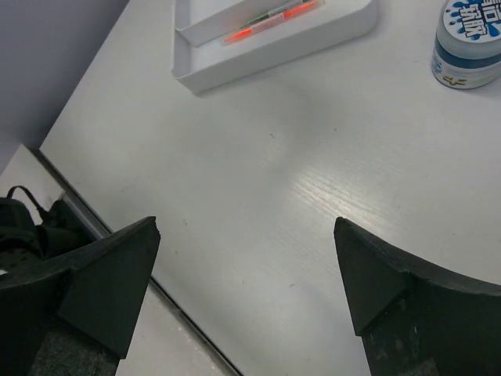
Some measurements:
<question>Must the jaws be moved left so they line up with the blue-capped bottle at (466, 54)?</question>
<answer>no</answer>
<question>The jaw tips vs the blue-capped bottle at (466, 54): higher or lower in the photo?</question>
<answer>lower</answer>
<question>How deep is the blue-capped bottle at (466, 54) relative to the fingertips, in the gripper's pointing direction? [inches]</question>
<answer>6.6 in</answer>
